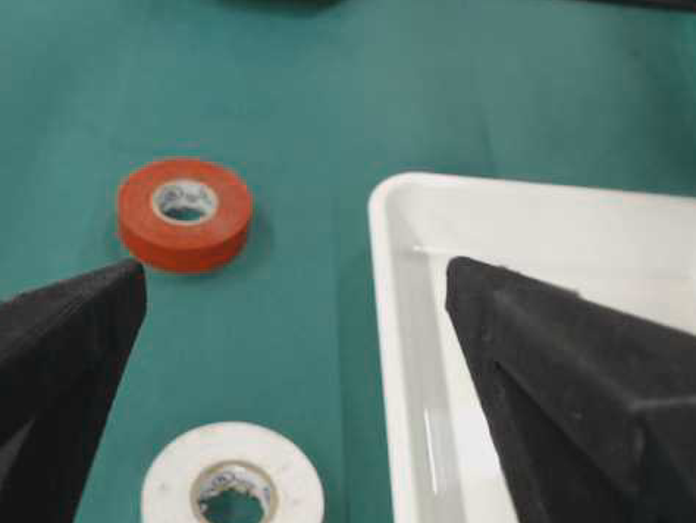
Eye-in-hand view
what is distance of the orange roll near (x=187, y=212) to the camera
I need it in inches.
21.0 inches

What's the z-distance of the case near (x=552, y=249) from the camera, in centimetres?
55.1 centimetres

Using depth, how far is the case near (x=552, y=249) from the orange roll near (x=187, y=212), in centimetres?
20.9 centimetres

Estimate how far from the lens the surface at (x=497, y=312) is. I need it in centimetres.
13.1 centimetres

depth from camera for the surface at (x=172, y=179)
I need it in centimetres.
53.0 centimetres

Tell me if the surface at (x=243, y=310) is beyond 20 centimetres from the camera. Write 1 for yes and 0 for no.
1

